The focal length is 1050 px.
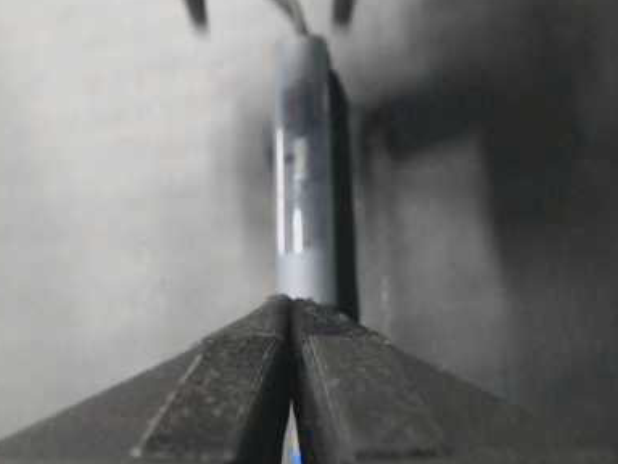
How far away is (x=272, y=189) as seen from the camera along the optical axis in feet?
1.296

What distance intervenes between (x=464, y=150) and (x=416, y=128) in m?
0.022

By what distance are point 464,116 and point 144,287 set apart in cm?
13.5

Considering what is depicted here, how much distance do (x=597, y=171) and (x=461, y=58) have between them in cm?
7.6

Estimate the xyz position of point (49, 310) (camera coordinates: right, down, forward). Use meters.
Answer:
(-0.096, 0.029, 0.382)

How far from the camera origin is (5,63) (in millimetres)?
463

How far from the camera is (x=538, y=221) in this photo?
1.195 ft

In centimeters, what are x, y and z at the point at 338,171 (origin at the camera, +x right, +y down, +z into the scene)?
(1.1, -2.2, 39.3)

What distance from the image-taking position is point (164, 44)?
452mm

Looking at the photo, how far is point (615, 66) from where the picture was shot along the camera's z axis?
0.398 metres

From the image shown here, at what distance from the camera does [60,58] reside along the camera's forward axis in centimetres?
45.8

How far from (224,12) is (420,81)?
98 millimetres

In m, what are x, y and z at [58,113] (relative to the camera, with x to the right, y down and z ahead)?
(-0.105, -0.050, 0.439)

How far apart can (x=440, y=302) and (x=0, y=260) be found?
170 mm

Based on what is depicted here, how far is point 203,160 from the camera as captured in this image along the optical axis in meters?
0.410

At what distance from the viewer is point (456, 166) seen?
38.4 cm

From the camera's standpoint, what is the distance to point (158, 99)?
0.433 metres

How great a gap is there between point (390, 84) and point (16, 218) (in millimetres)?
156
